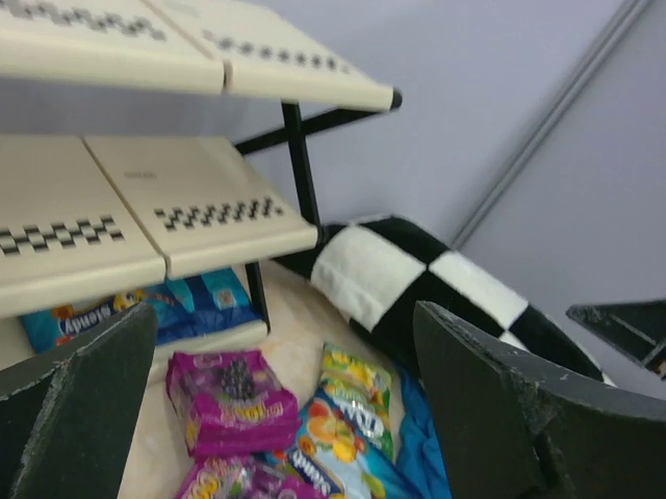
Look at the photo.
The camera's distance to the purple bag located at (235, 408) comes out to 0.522 metres.
Moving straight along its axis, the tool tip reaches the level of the top tier located at (204, 56) after 0.262 metres.
Relative to the end effector, the purple bag located at (235, 408) falls on the left.
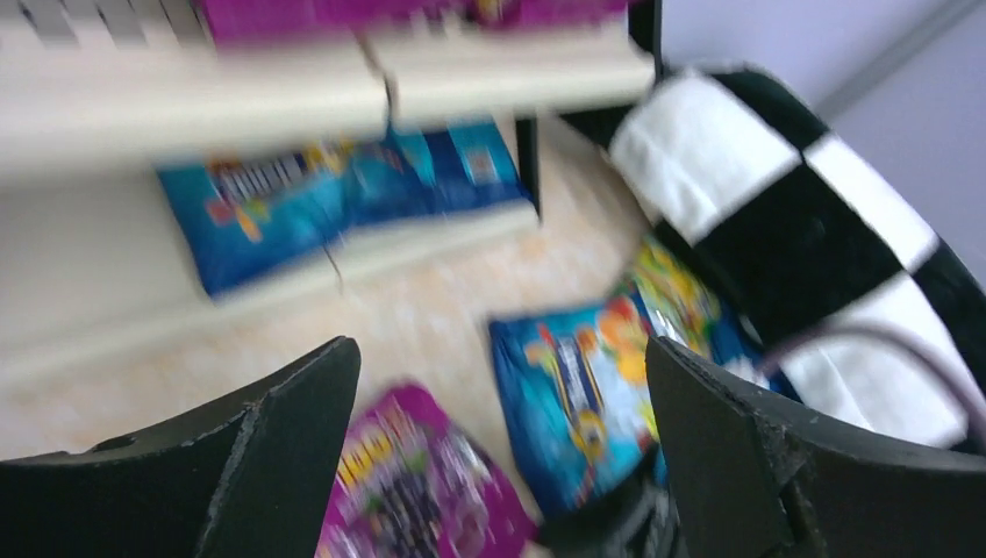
The camera's distance to the top tier located at (124, 93) comes out to 0.193 metres.
Moving straight along its axis, the tool tip reaches the level of the purple bag located at (422, 500) after 0.020 metres.
Relative to the end effector, the purple bag located at (422, 500) falls on the left.
